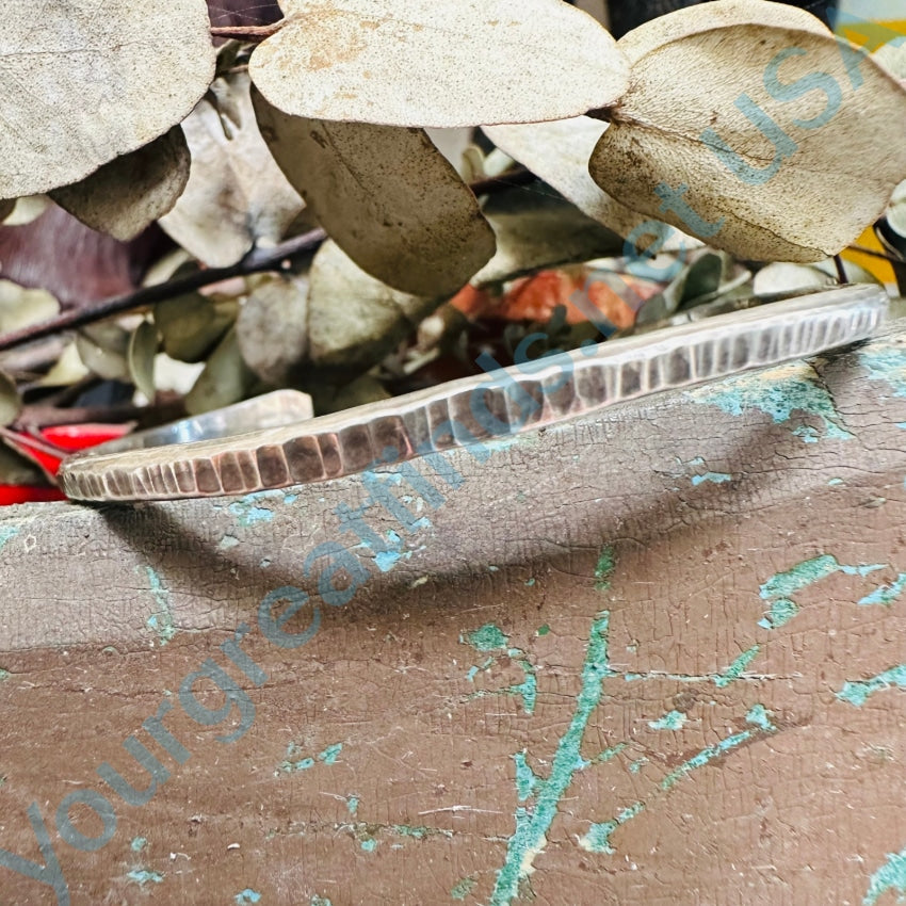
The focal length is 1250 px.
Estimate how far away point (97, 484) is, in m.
0.10
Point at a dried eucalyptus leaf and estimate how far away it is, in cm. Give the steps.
Position in the image: (384, 197)
Endpoints: (252, 97), (478, 268)
Apparent size = sqrt((478 - 252)^2 + (268 - 97)^2) = 283 px
True size: about 2.5 cm
Depth = focal length * true size / apparent size = 1250 * 2.5 / 283 = 11.0 cm
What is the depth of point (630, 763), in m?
0.10
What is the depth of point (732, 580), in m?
0.10
